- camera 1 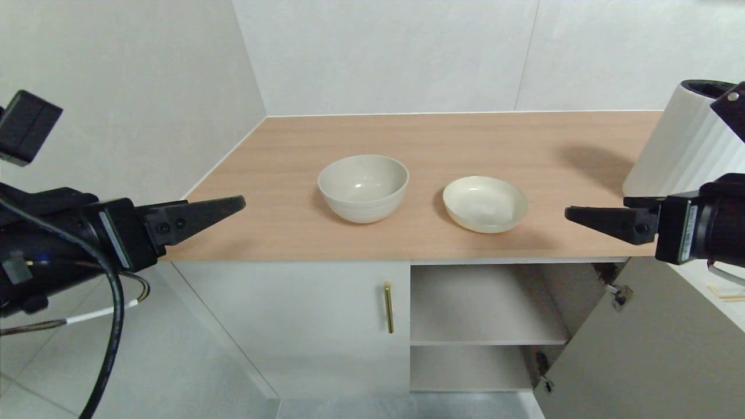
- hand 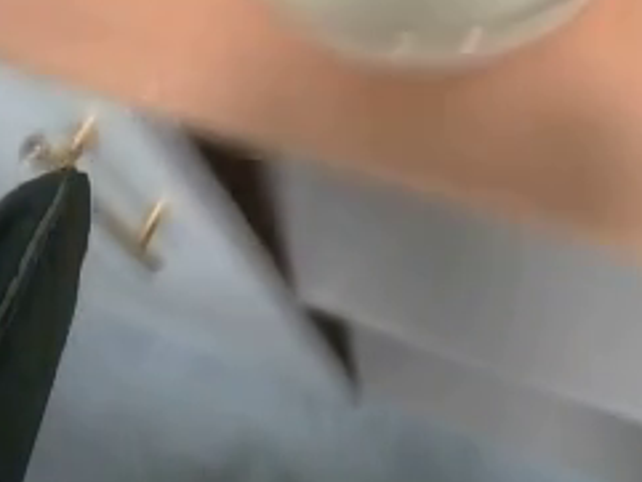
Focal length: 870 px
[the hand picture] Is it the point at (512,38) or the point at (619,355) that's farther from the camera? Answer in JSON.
{"answer": "point at (619,355)"}
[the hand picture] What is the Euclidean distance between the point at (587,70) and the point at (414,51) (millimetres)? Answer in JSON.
{"answer_mm": 50}
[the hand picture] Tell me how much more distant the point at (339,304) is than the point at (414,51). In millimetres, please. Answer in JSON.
{"answer_mm": 390}
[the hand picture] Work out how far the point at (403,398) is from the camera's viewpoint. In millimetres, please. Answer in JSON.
{"answer_mm": 889}
